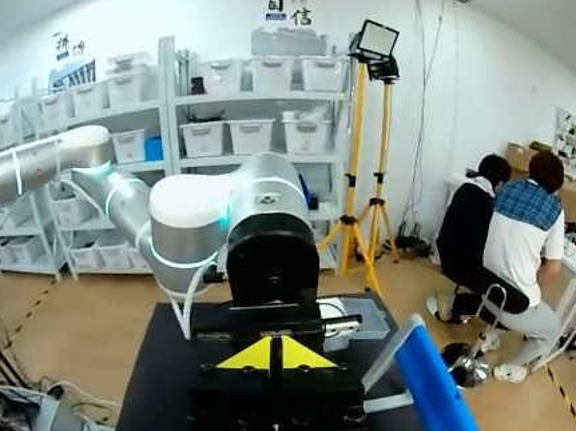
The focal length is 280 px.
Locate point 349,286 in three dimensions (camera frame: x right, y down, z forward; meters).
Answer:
(0.470, 0.532, 2.064)

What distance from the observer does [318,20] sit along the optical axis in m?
1.903

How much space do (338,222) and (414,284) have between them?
34.38 inches

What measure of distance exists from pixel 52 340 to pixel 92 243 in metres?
0.925

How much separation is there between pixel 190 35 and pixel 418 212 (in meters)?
2.640

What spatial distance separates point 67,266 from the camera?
2.180 metres

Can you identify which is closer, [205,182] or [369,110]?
[205,182]

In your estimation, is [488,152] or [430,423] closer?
[430,423]

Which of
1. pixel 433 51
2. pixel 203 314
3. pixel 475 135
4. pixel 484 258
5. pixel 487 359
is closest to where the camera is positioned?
pixel 203 314

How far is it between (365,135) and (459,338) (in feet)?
5.691

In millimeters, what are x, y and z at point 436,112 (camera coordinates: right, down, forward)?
(1384, -985, 2262)

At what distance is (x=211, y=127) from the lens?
5.589ft

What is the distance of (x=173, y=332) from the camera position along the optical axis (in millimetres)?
665

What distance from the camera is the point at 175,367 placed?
560mm

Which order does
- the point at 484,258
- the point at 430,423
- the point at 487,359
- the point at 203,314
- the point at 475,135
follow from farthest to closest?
the point at 475,135 > the point at 487,359 > the point at 484,258 > the point at 203,314 > the point at 430,423

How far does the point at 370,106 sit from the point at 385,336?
199.6 centimetres

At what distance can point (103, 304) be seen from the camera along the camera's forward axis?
1.755 meters

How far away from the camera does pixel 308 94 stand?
166.2cm

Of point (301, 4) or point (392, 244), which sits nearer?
point (301, 4)

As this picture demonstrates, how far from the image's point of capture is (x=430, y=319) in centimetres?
172.3

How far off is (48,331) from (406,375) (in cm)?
230.9

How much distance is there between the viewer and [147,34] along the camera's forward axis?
1.788m

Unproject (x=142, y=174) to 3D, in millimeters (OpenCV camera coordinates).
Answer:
(-1236, -374, 2171)
